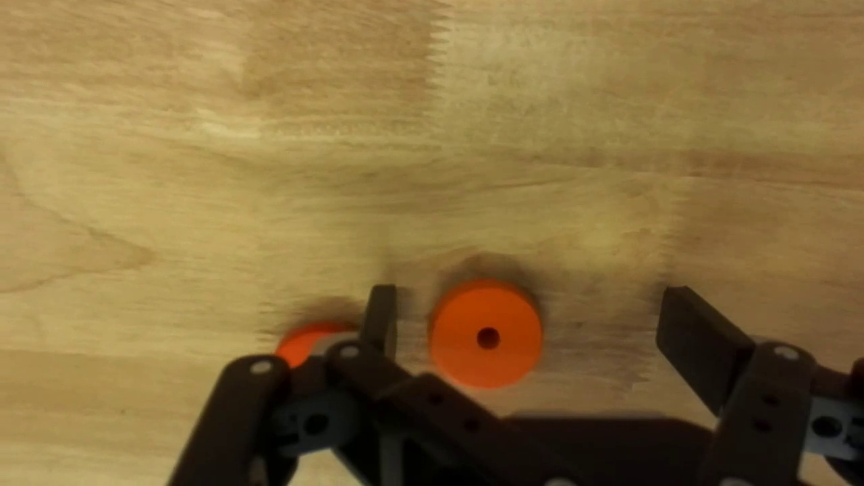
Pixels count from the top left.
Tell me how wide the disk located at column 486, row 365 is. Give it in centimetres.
3.6cm
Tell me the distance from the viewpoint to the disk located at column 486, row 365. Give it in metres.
0.158m
